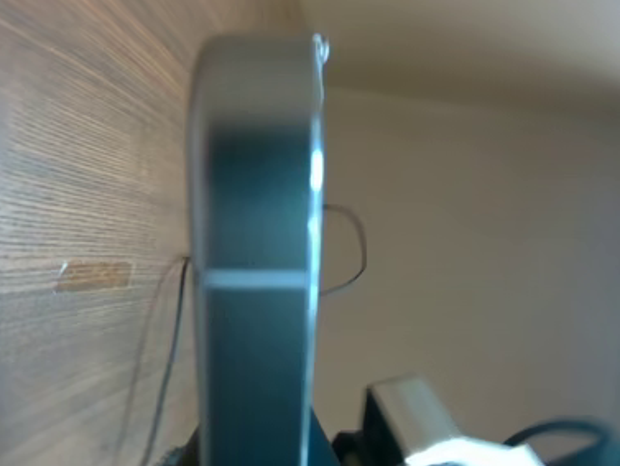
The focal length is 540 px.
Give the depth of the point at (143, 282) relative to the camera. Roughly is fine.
37 cm
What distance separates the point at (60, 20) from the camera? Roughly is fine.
23 cm
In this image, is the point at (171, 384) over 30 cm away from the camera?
yes
